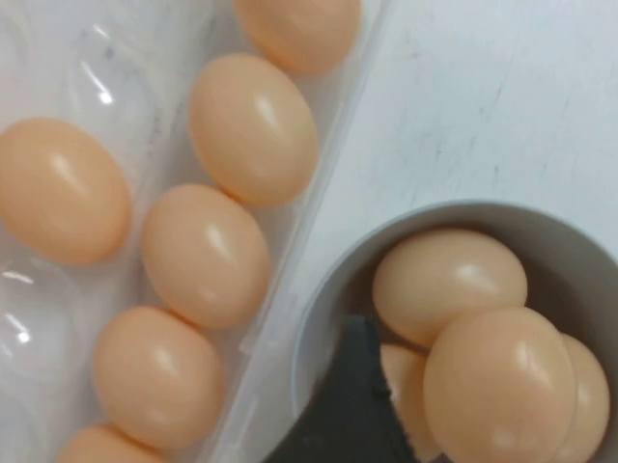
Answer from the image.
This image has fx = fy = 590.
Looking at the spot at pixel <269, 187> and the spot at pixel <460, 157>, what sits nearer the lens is the spot at pixel <269, 187>.
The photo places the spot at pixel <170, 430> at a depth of 213 millimeters.
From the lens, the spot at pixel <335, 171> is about 257 millimeters away.
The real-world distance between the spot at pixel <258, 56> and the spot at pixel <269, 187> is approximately 71 millimeters.
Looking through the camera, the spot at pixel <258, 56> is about 256 millimeters away.
